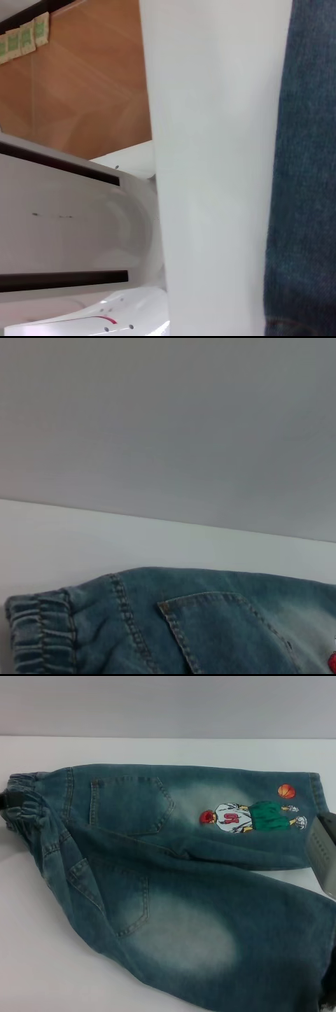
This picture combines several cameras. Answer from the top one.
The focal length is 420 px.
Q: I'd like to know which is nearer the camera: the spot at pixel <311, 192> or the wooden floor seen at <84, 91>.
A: the spot at pixel <311, 192>
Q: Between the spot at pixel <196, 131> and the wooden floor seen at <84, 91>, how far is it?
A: 1.057 metres
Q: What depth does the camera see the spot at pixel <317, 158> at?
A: 0.243 metres
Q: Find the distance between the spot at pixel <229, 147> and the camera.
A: 0.244 metres
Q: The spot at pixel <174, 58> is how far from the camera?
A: 0.264 metres
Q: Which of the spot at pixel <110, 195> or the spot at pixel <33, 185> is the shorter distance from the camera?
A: the spot at pixel <33, 185>
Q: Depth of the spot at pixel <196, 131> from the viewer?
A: 0.252 metres
